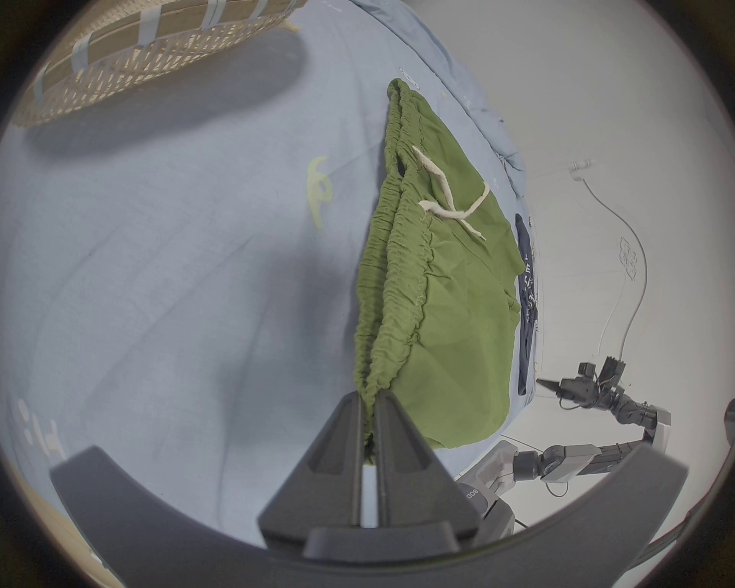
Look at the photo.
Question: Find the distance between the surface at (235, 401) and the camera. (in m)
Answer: 0.085 metres

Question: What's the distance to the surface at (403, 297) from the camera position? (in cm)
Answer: 11.3 centimetres

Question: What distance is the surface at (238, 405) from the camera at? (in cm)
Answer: 8.6 centimetres

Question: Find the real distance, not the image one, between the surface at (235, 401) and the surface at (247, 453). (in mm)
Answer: 35 millimetres

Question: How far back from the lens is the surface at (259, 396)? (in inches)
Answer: 3.7 inches

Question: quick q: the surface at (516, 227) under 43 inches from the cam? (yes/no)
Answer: yes

